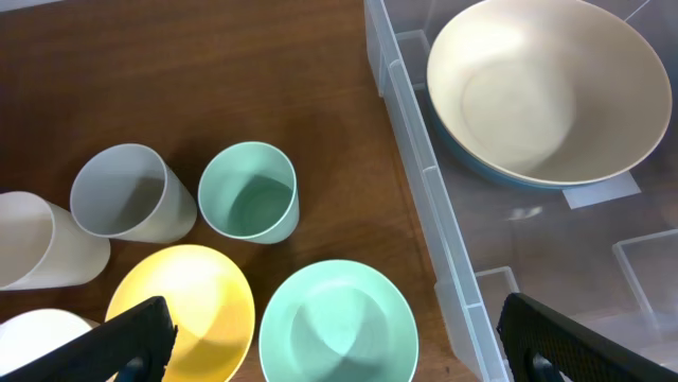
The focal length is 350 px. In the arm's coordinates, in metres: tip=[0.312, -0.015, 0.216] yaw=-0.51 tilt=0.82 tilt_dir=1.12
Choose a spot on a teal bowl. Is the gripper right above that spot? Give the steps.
Teal bowl: at (337, 334)
Where the gripper would land: (351, 319)
Offset right in the picture ≈ -0.012 m
Offset up in the picture ≈ -0.014 m
Picture right, in the arm's axes = (cos(yaw), sin(yaw)) = (cos(-0.51), sin(-0.51)) = (0.873, -0.488)
Picture up, in the arm's axes = (-sin(yaw), cos(yaw)) = (0.488, 0.873)
Move = offset right * picture right + offset up * picture up = -0.012 * (0.873, -0.488) + (-0.014) * (0.488, 0.873) = (-0.017, -0.006) m
New position = tip + move = (0.312, -0.015) + (-0.017, -0.006) = (0.295, -0.021) m
Length of the move = sqrt((-0.017)^2 + (-0.006)^2) = 0.018 m
Lined up (within 0.02 m)? 0.018 < 0.02, so yes
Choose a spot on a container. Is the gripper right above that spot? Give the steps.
Container: at (506, 233)
Where the gripper would land: (351, 319)
Offset right in the picture ≈ 0.147 m
Offset up in the picture ≈ 0.077 m
Picture right, in the arm's axes = (cos(yaw), sin(yaw)) = (cos(-0.51), sin(-0.51)) = (0.873, -0.488)
Picture up, in the arm's axes = (-sin(yaw), cos(yaw)) = (0.488, 0.873)
Move = offset right * picture right + offset up * picture up = 0.147 * (0.873, -0.488) + 0.077 * (0.488, 0.873) = (0.166, -0.005) m
New position = tip + move = (0.312, -0.015) + (0.166, -0.005) = (0.478, -0.020) m
Length of the move = sqrt(0.166^2 + (-0.005)^2) = 0.166 m
Lined up (within 0.02 m)? 0.166 >= 0.02, so no
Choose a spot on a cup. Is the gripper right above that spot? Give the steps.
Cup: at (248, 197)
Where the gripper would land: (351, 319)
Offset right in the picture ≈ -0.100 m
Offset up in the picture ≈ 0.110 m
Picture right, in the arm's axes = (cos(yaw), sin(yaw)) = (cos(-0.51), sin(-0.51)) = (0.873, -0.488)
Picture up, in the arm's axes = (-sin(yaw), cos(yaw)) = (0.488, 0.873)
Move = offset right * picture right + offset up * picture up = -0.100 * (0.873, -0.488) + 0.110 * (0.488, 0.873) = (-0.034, 0.145) m
New position = tip + move = (0.312, -0.015) + (-0.034, 0.145) = (0.278, 0.130) m
Length of the move = sqrt((-0.034)^2 + 0.145^2) = 0.149 m
Lined up (within 0.02 m)? 0.149 >= 0.02, so no
